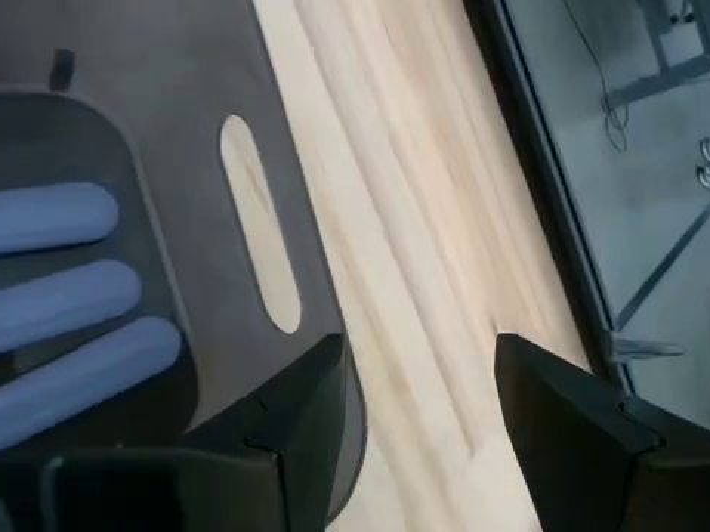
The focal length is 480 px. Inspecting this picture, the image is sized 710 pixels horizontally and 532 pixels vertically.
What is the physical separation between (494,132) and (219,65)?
183 mm

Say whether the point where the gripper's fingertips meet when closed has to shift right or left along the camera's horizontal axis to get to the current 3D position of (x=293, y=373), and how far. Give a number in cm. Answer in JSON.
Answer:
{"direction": "left", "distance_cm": 2.7}

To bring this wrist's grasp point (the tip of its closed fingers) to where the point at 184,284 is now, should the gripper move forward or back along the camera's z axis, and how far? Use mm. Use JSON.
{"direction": "forward", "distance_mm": 68}

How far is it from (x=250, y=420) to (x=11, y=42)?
15.8 centimetres

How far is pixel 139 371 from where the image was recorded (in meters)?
0.159

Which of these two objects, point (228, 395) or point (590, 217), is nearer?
point (228, 395)

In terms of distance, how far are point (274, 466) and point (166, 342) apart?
0.405 ft

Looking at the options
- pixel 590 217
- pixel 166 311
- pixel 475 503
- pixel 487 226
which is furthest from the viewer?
pixel 590 217

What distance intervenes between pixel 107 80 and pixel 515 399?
0.550ft

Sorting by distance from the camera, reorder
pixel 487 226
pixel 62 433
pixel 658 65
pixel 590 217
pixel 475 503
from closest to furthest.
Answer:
pixel 62 433 < pixel 475 503 < pixel 487 226 < pixel 590 217 < pixel 658 65

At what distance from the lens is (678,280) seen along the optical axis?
2.632m

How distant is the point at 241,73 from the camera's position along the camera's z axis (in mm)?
204

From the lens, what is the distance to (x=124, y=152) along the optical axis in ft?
0.555

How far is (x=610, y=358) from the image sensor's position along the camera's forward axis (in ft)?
1.054

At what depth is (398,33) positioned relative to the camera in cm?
26.7

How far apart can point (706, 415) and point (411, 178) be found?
10.447ft

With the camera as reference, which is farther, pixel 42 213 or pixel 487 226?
pixel 487 226

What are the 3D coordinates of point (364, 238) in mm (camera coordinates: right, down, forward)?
(5, -13, 229)

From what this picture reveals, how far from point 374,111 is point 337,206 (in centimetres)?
5.9

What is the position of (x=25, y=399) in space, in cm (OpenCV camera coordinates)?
(-9.2, 3.8, 13.9)

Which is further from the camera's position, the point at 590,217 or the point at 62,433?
the point at 590,217

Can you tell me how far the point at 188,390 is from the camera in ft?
0.558

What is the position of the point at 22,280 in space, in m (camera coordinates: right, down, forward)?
(-0.098, 0.004, 0.147)

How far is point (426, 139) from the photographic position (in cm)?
26.8

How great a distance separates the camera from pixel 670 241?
2608 mm

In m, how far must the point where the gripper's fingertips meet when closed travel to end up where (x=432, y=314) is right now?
0.143

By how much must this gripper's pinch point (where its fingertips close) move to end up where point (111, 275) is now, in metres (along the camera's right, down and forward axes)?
(-0.095, -0.016, 0.051)
